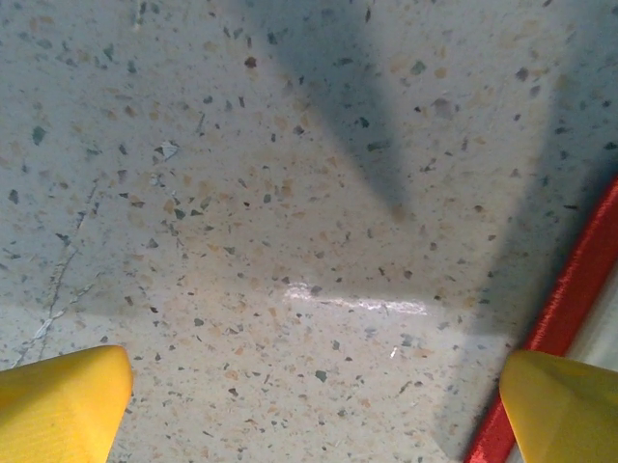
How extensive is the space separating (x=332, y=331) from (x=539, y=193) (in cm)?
6.2

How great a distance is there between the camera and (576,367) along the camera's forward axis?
3.10 inches

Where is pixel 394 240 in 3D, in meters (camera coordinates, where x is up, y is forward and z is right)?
(-0.002, 0.094, 0.021)

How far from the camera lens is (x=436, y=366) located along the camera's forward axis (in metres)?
0.107

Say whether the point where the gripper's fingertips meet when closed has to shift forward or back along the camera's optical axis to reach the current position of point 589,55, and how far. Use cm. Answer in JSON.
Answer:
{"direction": "back", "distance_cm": 1.7}

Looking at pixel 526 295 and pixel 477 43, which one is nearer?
pixel 477 43

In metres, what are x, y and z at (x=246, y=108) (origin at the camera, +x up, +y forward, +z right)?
(0.027, 0.084, -0.014)

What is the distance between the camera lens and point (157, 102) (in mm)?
85

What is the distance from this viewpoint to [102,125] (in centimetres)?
8.7

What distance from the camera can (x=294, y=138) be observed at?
0.086m

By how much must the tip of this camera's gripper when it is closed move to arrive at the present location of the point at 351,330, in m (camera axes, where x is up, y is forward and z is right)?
(0.007, 0.011, 0.010)

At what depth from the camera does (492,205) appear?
0.089 m

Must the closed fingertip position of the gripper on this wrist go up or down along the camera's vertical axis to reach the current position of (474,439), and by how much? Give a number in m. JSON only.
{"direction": "down", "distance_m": 0.031}

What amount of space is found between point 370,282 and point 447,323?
0.081ft

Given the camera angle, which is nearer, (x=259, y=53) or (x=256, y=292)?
(x=259, y=53)

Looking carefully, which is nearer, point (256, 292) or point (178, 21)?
point (178, 21)

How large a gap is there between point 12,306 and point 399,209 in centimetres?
11.3

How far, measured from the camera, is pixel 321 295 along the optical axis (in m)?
0.101

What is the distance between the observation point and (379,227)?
0.303 feet

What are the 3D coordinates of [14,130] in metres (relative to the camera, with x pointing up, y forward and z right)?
(0.024, 0.089, -0.071)

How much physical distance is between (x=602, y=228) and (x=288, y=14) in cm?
8.5

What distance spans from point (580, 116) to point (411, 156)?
3.7 cm

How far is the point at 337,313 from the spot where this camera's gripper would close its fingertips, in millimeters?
16

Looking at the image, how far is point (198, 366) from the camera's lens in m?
0.112
